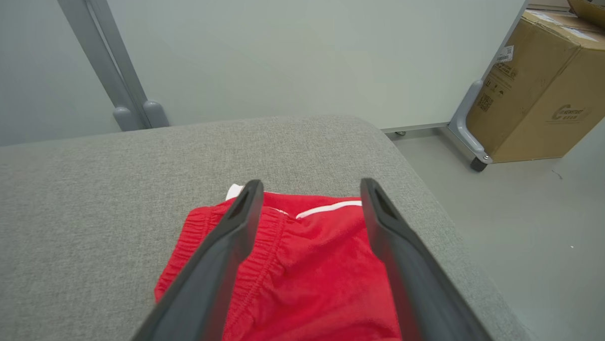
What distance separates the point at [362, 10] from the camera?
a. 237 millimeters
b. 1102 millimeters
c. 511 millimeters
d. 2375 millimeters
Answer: c
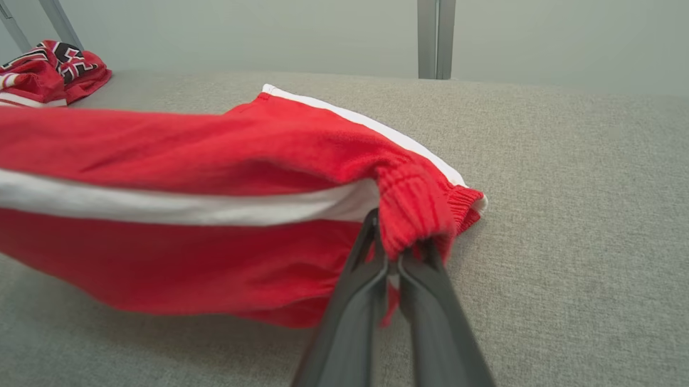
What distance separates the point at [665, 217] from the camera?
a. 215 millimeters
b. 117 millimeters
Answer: a
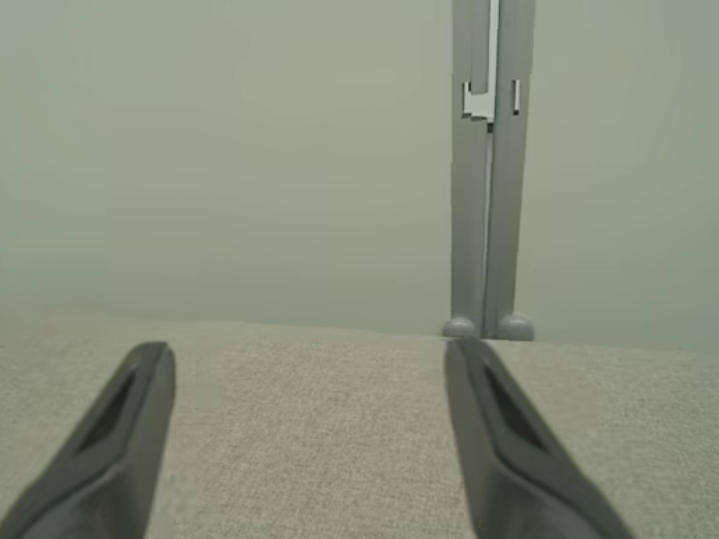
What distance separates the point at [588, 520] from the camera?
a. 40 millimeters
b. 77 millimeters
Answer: b
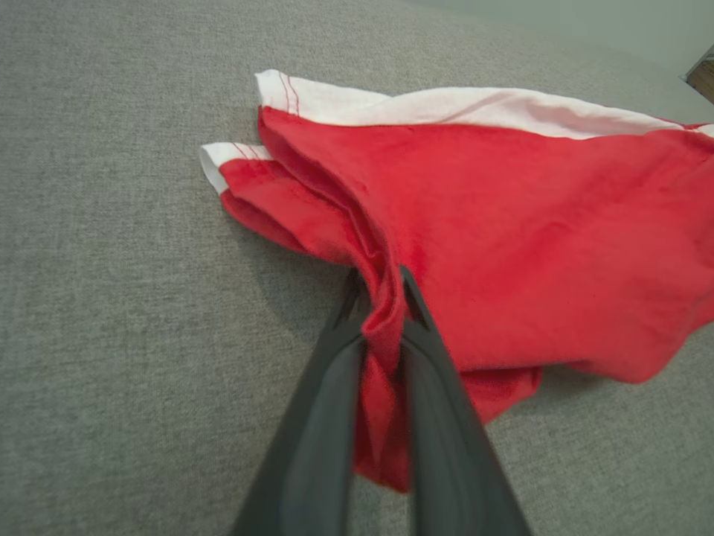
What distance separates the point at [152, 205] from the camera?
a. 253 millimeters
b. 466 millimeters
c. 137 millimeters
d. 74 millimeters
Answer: c
